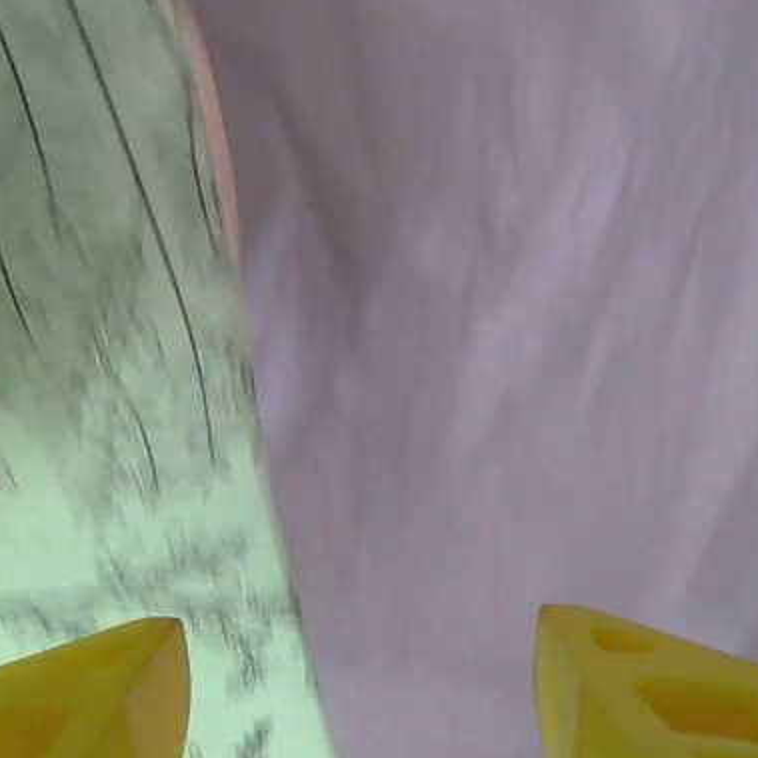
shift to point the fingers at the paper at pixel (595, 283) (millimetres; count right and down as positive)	(47, -20)
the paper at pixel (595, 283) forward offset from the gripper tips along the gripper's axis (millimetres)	74
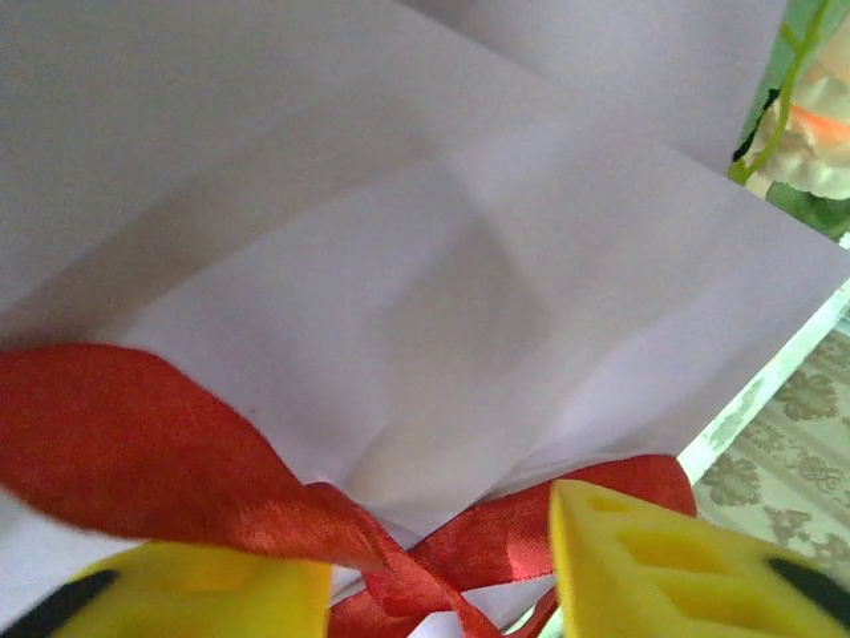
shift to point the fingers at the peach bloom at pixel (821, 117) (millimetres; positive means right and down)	(91, -62)
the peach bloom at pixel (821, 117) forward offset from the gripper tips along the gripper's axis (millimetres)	62
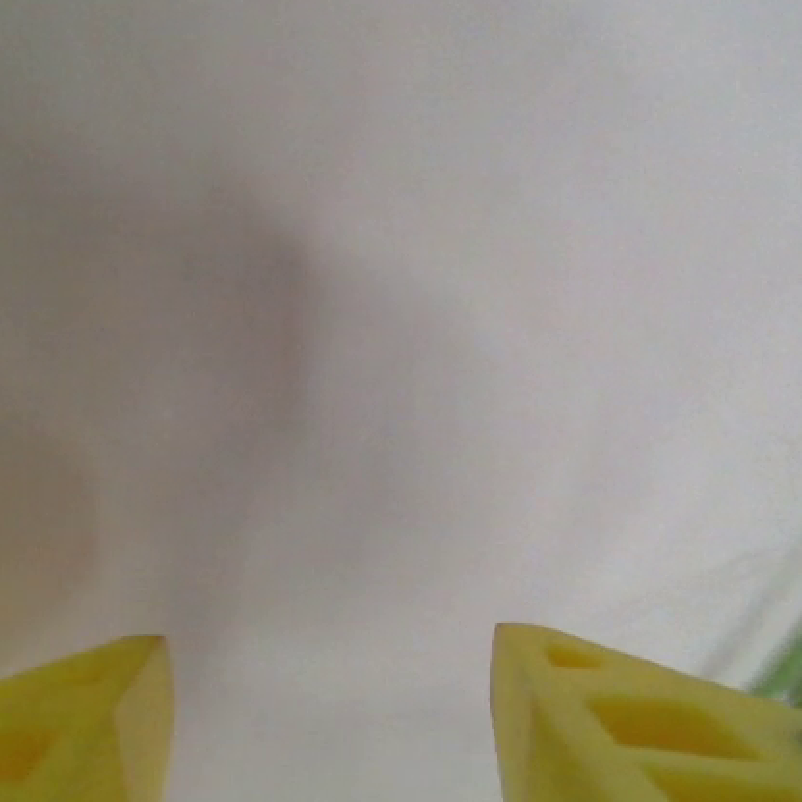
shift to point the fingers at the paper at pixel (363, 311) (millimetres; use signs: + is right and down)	(6, -31)
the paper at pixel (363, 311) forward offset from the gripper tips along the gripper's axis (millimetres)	43
